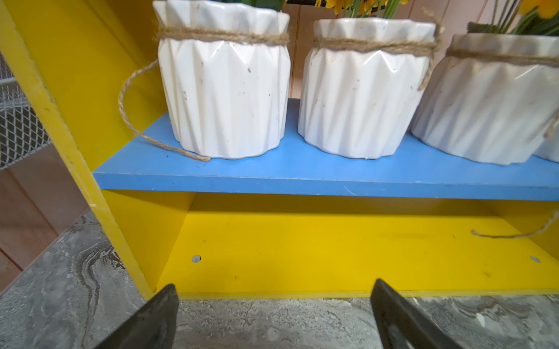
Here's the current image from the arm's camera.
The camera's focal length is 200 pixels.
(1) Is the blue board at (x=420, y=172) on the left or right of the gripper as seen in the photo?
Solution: Right.
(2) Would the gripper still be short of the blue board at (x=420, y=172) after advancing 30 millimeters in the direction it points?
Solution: Yep.
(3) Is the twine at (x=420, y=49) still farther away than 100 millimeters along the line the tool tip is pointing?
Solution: Nope.
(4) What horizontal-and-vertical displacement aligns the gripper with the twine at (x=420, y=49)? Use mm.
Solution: 83 millimeters right, 100 millimeters up.
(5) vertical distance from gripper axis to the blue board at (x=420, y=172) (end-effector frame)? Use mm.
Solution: 31 millimeters up.
